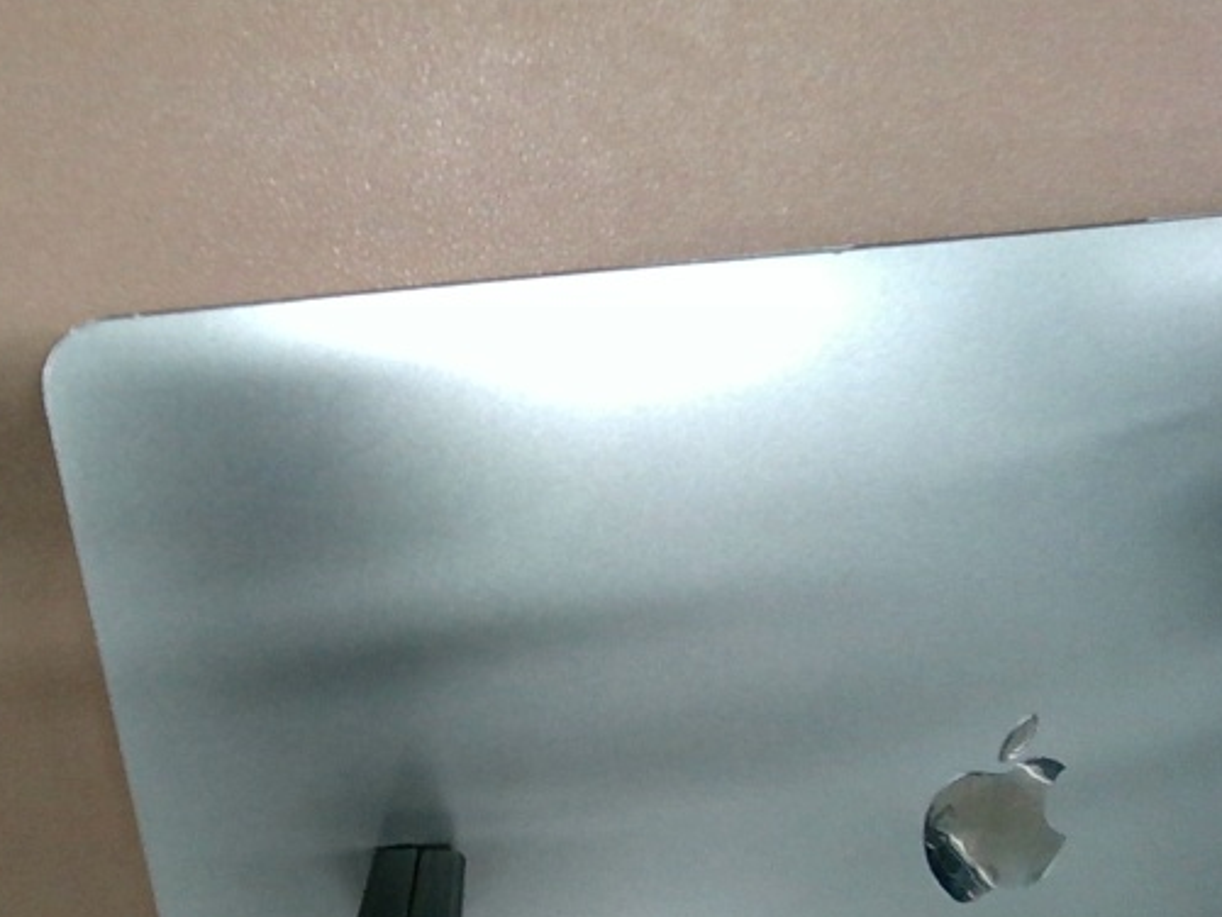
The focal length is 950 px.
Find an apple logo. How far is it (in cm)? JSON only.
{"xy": [989, 837], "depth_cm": 18.7}
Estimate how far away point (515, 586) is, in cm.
15.3
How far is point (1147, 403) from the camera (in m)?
0.167
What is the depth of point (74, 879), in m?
0.158
